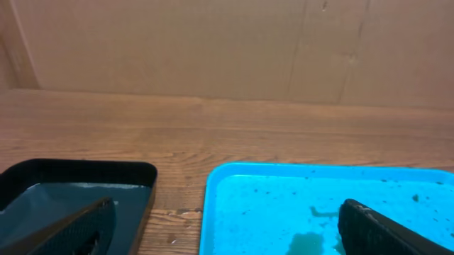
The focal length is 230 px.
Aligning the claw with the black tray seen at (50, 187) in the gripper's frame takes 236 millimetres to the left and 132 millimetres down.
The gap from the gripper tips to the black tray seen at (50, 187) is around 318 millimetres.
